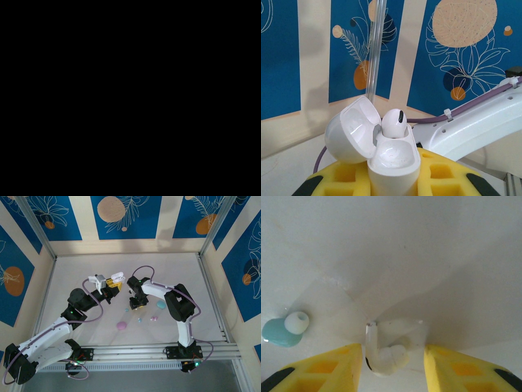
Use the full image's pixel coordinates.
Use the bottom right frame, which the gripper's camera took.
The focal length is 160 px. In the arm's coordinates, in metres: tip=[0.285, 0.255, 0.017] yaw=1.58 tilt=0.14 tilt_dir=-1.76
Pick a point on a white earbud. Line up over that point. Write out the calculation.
White earbud: at (385, 359)
Going straight down, the gripper lands at: (392, 351)
Error right in the image ≈ -0.003 m
Error up in the image ≈ 0.001 m
Image right, in the arm's axes = (cos(yaw), sin(yaw)) = (cos(1.58), sin(1.58)) = (-0.009, 1.000)
Image up, in the arm's axes = (-sin(yaw), cos(yaw)) = (-1.000, -0.009)
Move = error right × image right + error up × image up = -0.003 × (-0.009, 1.000) + 0.001 × (-1.000, -0.009) = (-0.001, -0.003) m
Target = tip + move = (0.285, 0.255) + (-0.001, -0.003) = (0.284, 0.252) m
Length of the move = √((-0.001)² + (-0.003)²) = 0.003 m
Lined up already (within 0.02 m)? 0.003 < 0.02, so yes
